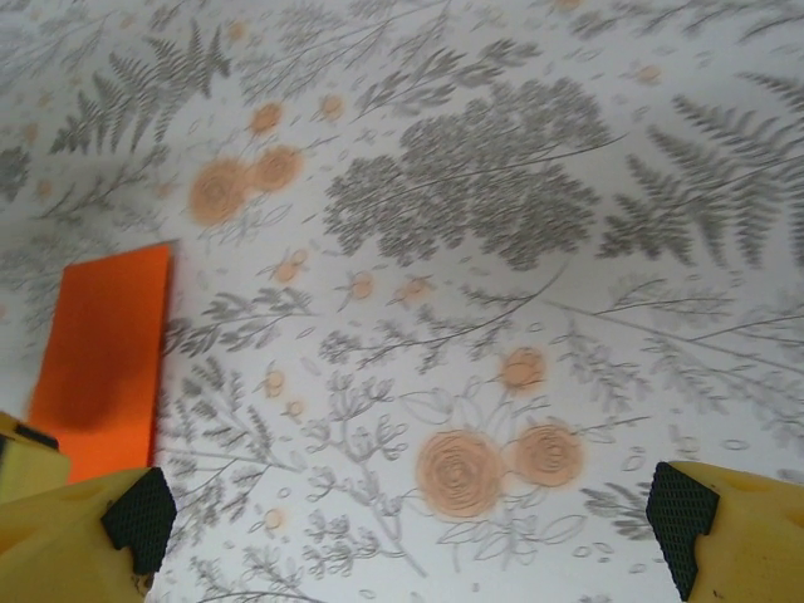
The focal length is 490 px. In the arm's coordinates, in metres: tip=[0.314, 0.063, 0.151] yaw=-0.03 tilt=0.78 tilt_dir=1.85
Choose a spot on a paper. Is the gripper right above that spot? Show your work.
Paper: at (107, 353)
Spot straight below the gripper: (500, 465)
Offset right in the picture ≈ -0.233 m
Offset up in the picture ≈ 0.067 m
Picture right, in the arm's axes = (cos(yaw), sin(yaw)) = (cos(-0.03), sin(-0.03)) = (1.000, -0.030)
Picture up, in the arm's axes = (-sin(yaw), cos(yaw)) = (0.030, 1.000)
Move = offset right × picture right + offset up × picture up = -0.233 × (1.000, -0.030) + 0.067 × (0.030, 1.000) = (-0.231, 0.074) m
Goal = tip + move = (0.314, 0.063) + (-0.231, 0.074) = (0.083, 0.137) m
Distance to move = √((-0.231)² + 0.074²) = 0.243 m
Lined up (within 0.02 m)? 0.243 ≥ 0.02, so no
